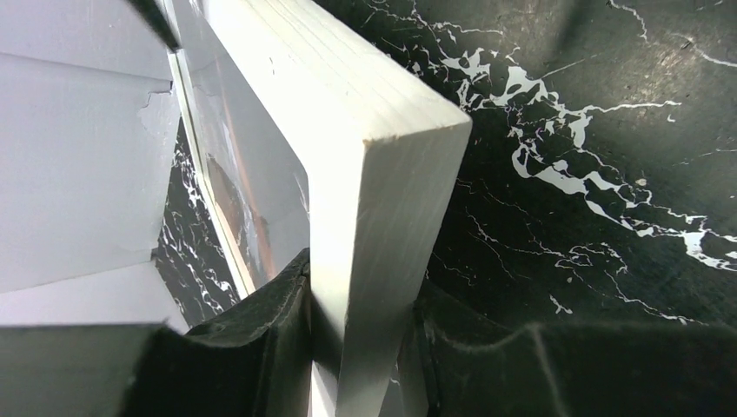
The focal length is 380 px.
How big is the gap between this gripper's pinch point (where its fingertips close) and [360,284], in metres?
0.062

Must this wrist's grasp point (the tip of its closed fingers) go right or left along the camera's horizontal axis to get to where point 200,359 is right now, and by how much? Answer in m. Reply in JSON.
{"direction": "left", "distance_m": 0.017}

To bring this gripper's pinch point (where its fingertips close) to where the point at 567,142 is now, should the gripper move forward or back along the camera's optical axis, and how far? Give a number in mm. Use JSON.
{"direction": "forward", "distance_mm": 82}

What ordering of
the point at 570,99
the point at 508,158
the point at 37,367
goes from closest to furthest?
the point at 37,367 < the point at 570,99 < the point at 508,158

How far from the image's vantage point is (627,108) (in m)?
0.208

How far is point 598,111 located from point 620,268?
94 mm

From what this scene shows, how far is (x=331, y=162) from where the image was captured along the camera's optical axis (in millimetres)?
79

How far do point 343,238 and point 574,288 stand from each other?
215mm

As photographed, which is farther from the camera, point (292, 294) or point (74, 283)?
point (74, 283)

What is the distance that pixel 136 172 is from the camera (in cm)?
65.3

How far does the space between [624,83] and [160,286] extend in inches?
31.87

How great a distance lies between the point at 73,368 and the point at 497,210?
0.265 meters

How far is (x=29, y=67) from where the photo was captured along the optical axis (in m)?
0.474

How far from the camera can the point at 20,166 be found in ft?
1.756

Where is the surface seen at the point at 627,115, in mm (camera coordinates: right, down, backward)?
(149, -54, -209)

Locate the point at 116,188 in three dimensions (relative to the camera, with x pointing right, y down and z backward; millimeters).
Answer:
(-427, -42, -647)

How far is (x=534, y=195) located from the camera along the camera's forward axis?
0.249 m

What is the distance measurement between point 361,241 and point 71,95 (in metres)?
0.627

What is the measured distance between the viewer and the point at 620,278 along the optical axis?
222 mm

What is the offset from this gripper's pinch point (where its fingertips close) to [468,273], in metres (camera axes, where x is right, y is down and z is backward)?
(0.085, 0.029, -0.140)

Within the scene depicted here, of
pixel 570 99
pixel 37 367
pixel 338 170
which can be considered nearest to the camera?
pixel 37 367

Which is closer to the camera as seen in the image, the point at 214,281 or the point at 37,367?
the point at 37,367

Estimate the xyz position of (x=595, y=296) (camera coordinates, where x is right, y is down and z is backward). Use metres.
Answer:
(0.146, 0.052, -0.231)

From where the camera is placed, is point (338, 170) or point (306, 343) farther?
point (306, 343)

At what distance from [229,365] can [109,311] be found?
2.561ft

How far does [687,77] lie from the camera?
190mm

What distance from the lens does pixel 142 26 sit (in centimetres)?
52.5
